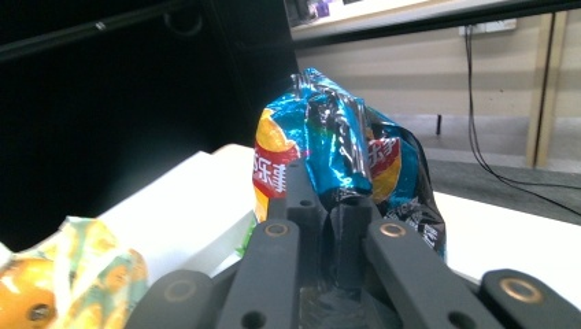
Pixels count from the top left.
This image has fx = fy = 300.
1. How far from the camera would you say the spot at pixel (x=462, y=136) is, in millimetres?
1613 mm from the camera.
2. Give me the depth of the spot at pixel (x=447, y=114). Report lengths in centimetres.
Estimated at 137.8 cm.
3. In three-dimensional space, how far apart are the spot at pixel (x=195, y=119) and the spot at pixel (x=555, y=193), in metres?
About 1.627 m, straight-line.
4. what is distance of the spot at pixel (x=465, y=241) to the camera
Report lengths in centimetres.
Estimated at 28.5 cm.
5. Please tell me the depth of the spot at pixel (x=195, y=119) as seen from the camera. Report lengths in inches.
I'd estimate 61.8 in.
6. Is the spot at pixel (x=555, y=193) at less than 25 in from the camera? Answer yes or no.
No.
